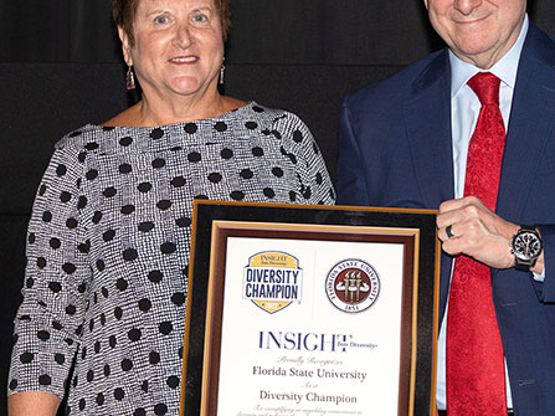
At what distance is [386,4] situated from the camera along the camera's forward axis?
277cm

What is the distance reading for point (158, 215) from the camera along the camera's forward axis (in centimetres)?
177

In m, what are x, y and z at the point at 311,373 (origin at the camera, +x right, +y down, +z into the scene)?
(0.05, 0.26, 1.56)

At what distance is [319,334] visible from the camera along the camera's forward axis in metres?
1.56

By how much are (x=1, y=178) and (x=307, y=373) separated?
1.38 meters

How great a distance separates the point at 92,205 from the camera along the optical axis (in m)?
1.82

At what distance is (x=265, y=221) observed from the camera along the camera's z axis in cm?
158

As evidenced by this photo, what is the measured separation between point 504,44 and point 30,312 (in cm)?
97

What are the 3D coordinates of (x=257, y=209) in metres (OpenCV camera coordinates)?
(-0.03, 0.00, 1.59)

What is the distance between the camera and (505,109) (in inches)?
66.9

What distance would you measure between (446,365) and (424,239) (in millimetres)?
234

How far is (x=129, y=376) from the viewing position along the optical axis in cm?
172

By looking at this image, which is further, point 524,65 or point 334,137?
point 334,137

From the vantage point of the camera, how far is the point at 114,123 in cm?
194

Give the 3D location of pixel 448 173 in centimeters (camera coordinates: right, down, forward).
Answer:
(29, -6, 168)

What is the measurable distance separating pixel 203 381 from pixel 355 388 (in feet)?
0.78

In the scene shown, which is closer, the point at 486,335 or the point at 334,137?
the point at 486,335

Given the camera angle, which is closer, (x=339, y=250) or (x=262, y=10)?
(x=339, y=250)

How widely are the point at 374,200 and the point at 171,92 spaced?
1.39 ft

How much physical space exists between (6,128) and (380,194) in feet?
4.12

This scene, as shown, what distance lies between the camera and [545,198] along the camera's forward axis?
1.61m
